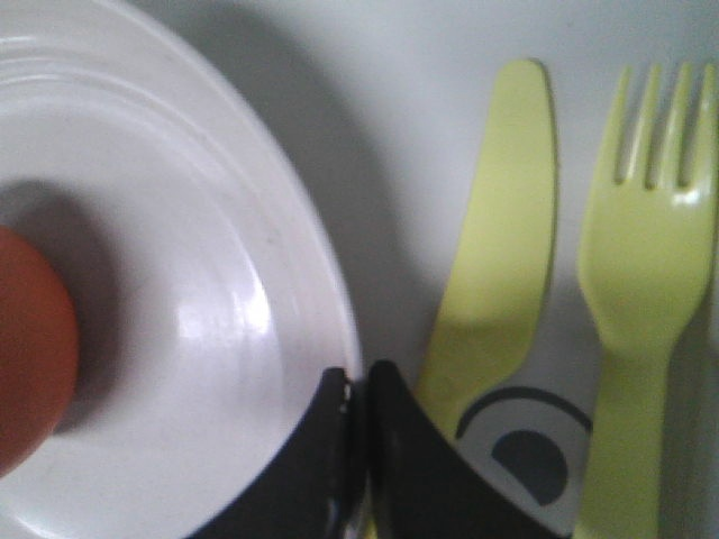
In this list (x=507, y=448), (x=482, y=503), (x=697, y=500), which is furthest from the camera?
(x=507, y=448)

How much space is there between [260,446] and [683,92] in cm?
12.9

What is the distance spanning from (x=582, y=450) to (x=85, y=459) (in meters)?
0.135

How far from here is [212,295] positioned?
0.148 meters

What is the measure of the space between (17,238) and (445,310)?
114 mm

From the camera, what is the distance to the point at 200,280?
148mm

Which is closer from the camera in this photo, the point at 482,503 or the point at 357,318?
the point at 482,503

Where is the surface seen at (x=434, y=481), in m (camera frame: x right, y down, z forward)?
(0.010, 0.029, 0.072)

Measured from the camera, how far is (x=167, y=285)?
0.495ft

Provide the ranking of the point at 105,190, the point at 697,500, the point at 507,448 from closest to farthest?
the point at 697,500, the point at 507,448, the point at 105,190

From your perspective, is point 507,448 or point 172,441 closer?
point 507,448

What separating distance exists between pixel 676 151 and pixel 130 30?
12.6 centimetres

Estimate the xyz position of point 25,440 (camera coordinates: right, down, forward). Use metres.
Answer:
(-0.079, 0.044, 0.134)

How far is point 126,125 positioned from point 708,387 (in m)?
0.148

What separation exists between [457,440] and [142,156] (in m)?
0.108

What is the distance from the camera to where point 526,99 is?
0.422 feet

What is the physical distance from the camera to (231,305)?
147mm

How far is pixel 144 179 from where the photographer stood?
0.485 feet

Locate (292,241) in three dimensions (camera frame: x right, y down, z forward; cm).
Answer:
(-1.6, -0.4, 13.8)

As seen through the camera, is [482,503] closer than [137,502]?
Yes

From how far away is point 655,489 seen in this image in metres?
0.110

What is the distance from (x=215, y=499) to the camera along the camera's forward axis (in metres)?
0.150

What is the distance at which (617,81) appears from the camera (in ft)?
0.402
